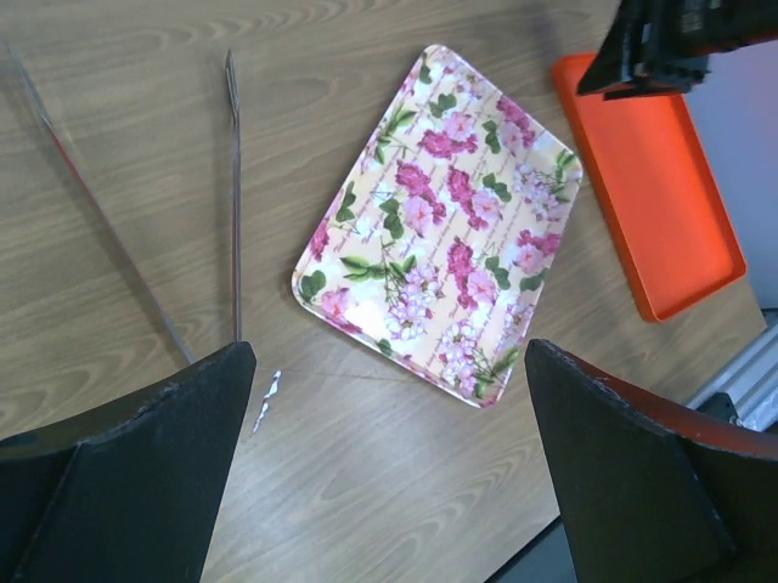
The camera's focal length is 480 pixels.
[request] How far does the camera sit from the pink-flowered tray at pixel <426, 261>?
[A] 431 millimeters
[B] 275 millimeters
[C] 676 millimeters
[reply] [A]
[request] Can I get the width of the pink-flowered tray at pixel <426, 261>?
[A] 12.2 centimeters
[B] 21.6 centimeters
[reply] [B]
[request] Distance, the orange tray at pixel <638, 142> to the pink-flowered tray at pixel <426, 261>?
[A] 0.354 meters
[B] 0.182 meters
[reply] [A]
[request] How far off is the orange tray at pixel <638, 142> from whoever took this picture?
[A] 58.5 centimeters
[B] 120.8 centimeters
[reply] [A]
